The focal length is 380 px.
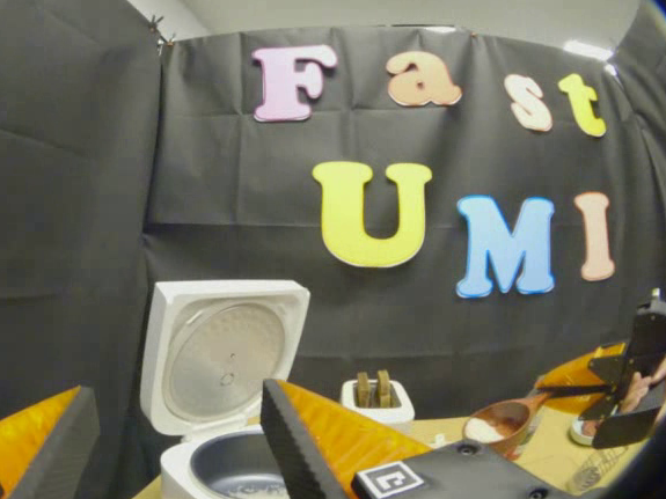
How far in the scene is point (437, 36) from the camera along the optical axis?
3.805 feet

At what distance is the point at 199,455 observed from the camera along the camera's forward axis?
17.43 inches

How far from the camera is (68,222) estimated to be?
0.741 m

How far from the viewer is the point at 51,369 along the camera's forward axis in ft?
2.191

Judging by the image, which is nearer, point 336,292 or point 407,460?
point 407,460

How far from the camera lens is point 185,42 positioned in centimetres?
120.3

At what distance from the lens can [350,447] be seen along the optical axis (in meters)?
0.104

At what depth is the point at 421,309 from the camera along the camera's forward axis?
1049 millimetres

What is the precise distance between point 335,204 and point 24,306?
34.49 inches

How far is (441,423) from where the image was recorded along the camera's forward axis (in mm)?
901

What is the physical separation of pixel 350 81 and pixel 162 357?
111.8 cm

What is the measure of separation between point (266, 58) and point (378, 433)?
1.375 m

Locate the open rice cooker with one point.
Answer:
(233, 478)

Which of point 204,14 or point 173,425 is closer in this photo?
point 173,425

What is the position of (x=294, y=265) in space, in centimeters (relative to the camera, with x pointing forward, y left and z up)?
(105.8, 10.9, -5.2)

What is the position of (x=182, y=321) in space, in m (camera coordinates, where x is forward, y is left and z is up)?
(0.422, 0.180, -0.104)

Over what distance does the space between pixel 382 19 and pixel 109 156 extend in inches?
108.98
